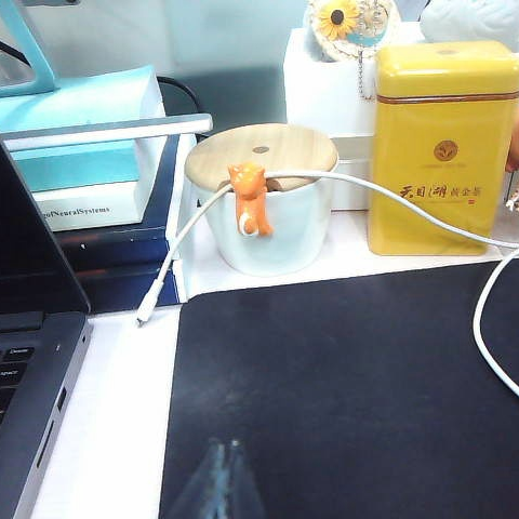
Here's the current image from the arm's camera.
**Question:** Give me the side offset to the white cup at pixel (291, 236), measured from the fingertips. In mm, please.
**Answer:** Right: 15 mm.

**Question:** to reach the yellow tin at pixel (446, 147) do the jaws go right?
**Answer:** Yes.

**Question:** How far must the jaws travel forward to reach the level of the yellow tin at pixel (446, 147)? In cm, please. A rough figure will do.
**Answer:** 25 cm.

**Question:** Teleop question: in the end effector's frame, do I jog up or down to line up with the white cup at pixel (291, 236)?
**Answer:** Down.

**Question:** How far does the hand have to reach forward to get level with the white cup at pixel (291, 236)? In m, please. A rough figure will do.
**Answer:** 0.23 m.

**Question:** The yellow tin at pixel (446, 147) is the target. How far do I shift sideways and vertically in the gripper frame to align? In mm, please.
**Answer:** Right: 113 mm; down: 23 mm.

